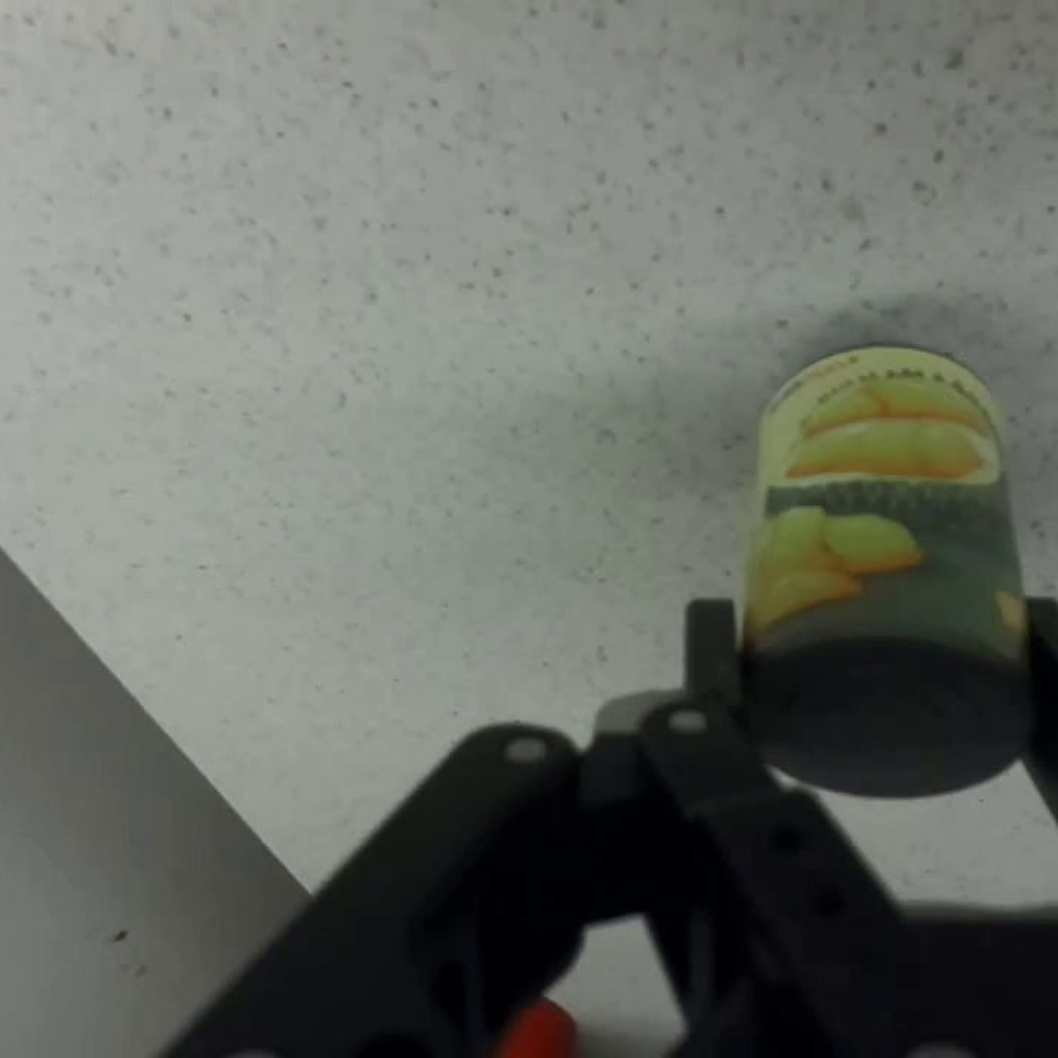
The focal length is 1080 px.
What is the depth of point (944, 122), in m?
0.19
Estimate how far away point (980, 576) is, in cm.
15.4
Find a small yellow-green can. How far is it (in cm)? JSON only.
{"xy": [886, 612], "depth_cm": 14.7}
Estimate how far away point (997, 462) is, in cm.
17.5
